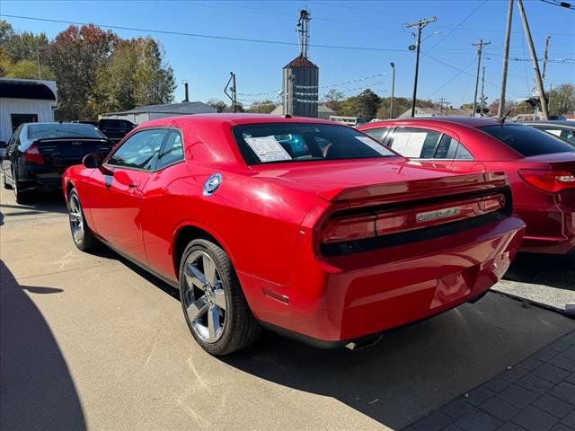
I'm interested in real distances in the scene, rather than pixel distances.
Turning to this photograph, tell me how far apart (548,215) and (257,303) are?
293 cm

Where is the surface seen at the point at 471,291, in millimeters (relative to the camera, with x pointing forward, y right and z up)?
(2709, 1107, -457)

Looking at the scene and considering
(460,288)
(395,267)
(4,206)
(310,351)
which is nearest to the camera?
(395,267)

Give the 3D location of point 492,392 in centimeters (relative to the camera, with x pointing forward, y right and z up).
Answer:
(261, 119, -103)

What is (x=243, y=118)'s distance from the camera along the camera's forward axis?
342 cm

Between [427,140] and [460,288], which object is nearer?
[460,288]

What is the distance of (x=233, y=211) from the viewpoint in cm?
258

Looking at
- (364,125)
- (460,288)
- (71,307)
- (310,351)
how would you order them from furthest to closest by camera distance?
(364,125) → (71,307) → (310,351) → (460,288)

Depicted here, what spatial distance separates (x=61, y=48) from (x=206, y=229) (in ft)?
233

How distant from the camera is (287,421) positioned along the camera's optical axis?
7.79 ft

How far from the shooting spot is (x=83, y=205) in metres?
4.92

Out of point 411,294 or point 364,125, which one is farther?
point 364,125

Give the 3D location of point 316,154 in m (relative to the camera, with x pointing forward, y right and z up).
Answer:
(3.29, 0.21, 0.44)

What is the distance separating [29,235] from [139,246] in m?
3.43

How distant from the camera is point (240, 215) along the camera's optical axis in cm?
252

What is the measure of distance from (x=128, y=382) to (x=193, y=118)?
1.92 m

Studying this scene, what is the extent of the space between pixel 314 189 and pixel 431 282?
81 centimetres

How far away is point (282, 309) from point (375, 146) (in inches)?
76.7

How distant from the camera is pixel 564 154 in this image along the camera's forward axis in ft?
14.4

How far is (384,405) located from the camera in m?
2.50

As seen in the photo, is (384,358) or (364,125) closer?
(384,358)

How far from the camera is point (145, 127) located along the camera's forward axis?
4.05 metres

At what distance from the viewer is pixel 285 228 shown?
222cm
